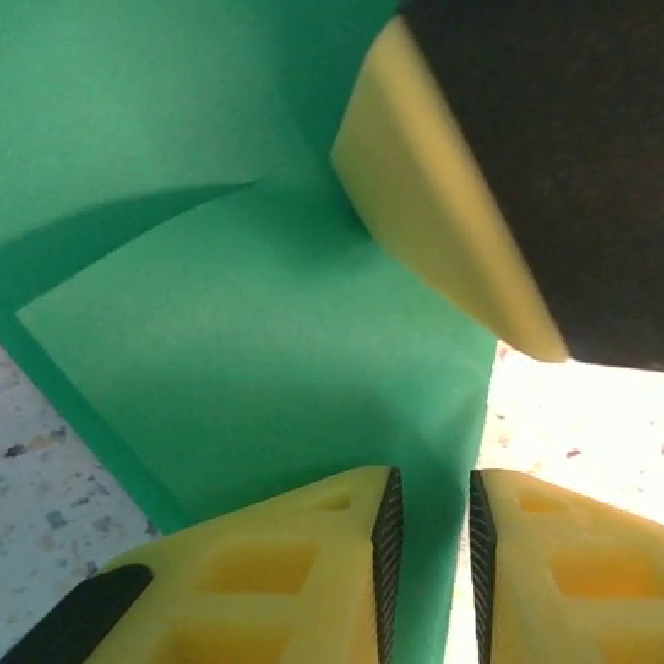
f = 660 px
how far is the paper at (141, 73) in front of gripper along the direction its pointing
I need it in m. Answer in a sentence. The approach-axis offset between the TCP and the paper at (141, 73) is 0.02m.
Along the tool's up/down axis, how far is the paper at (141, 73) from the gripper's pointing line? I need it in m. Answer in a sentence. Measured in the wrist cam image, the paper at (141, 73)'s vertical distance from the end effector's aim line is 0.06m up.
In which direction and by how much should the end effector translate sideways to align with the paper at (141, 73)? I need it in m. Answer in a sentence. Compared with the fingertips, the paper at (141, 73) sits off to the side by 0.04m left.
